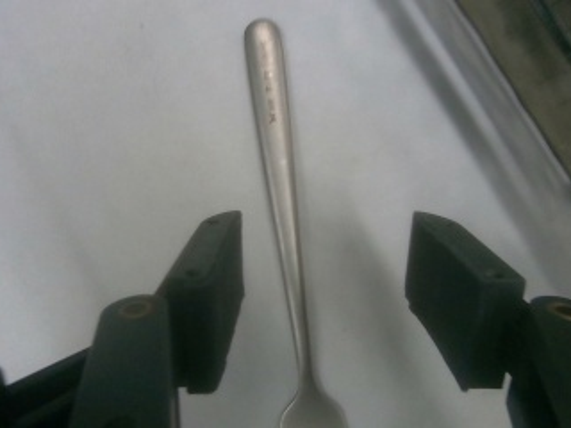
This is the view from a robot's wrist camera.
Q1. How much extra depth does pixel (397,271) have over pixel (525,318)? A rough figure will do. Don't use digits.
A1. Seven centimetres

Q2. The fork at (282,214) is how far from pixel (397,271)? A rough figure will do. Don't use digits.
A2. Four centimetres

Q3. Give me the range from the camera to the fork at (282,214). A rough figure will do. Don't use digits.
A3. Fourteen centimetres

